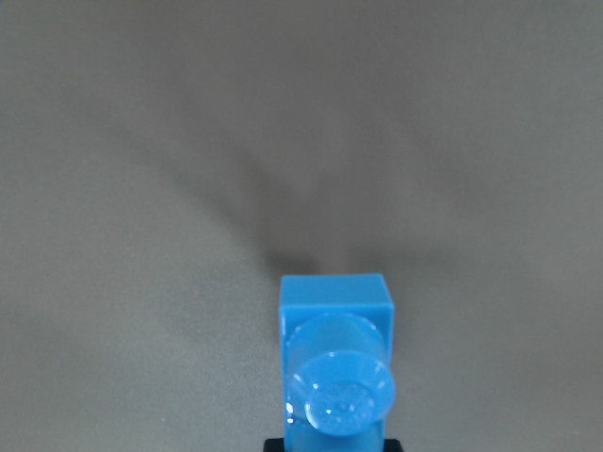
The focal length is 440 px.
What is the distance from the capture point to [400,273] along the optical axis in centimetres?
18.2

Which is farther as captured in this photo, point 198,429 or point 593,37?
point 198,429

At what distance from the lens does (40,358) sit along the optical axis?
195 millimetres

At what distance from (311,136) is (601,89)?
10.6 centimetres

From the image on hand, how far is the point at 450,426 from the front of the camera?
211 millimetres

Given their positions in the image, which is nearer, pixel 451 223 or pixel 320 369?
pixel 320 369

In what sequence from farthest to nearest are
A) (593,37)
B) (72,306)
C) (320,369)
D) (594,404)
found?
(594,404)
(72,306)
(593,37)
(320,369)

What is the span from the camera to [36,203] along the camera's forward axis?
17.0 centimetres

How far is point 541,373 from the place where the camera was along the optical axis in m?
0.201

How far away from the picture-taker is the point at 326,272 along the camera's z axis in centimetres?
18.2

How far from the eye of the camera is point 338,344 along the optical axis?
0.406 feet

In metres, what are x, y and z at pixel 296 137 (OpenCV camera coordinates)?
(-0.002, -0.034, 0.163)

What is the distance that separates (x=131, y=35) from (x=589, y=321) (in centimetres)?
21.7

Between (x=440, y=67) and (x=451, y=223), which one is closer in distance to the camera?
(x=440, y=67)

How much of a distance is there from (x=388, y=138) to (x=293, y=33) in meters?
0.050

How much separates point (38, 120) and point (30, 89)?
0.011m

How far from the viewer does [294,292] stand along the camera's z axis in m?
0.143

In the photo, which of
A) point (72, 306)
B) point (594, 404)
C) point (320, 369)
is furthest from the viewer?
point (594, 404)

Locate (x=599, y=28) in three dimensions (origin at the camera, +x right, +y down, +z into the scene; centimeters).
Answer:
(10.4, -7.0, 15.1)

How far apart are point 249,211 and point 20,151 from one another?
0.288 ft

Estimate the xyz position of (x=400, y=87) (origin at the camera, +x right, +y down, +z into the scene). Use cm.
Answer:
(3.5, -5.1, 15.7)

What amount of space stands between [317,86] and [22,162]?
0.114 meters

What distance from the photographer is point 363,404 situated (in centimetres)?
12.4
